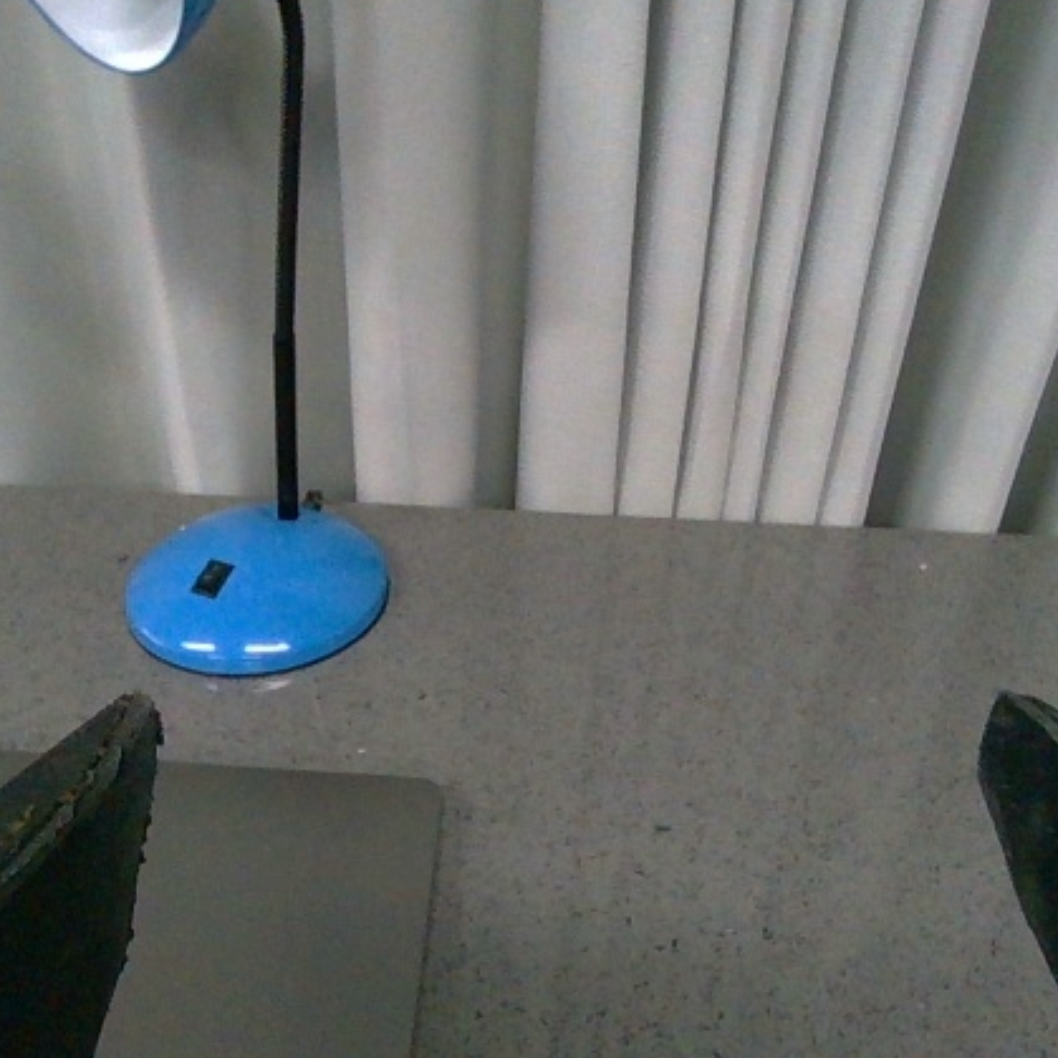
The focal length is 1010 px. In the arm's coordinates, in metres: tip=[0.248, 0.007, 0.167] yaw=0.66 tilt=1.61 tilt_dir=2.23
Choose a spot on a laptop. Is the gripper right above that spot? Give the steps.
Laptop: pixel (276, 955)
Where the gripper would land: below the image
Offset right in the image ≈ -0.081 m
Offset up in the image ≈ 0.159 m
Image right, in the arm's axes = (cos(yaw), sin(yaw)) = (cos(0.66), sin(0.66)) = (0.790, 0.613)
Image up, in the arm's axes = (-sin(yaw), cos(yaw)) = (-0.613, 0.790)
Move = offset right · image right + offset up · image up = -0.081 · (0.790, 0.613) + 0.159 · (-0.613, 0.790) = (-0.161, 0.076) m
New position = tip + move = (0.248, 0.007) + (-0.161, 0.076) = (0.087, 0.083) m
Length of the move = √((-0.161)² + 0.076²) = 0.178 m
Lined up (within 0.02 m)? 0.178 ≥ 0.02, so no
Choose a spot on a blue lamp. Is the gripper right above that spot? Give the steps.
Blue lamp: pixel (258, 589)
Where the gripper would land: below the image
Offset right in the image ≈ -0.119 m
Offset up in the image ≈ 0.352 m
Image right, in the arm's axes = (cos(yaw), sin(yaw)) = (cos(0.66), sin(0.66)) = (0.790, 0.613)
Image up, in the arm's axes = (-sin(yaw), cos(yaw)) = (-0.613, 0.790)
Move = offset right · image right + offset up · image up = -0.119 · (0.790, 0.613) + 0.352 · (-0.613, 0.790) = (-0.310, 0.205) m
New position = tip + move = (0.248, 0.007) + (-0.310, 0.205) = (-0.062, 0.212) m
Length of the move = √((-0.310)² + 0.205²) = 0.372 m
Lined up (within 0.02 m)? 0.372 ≥ 0.02, so no
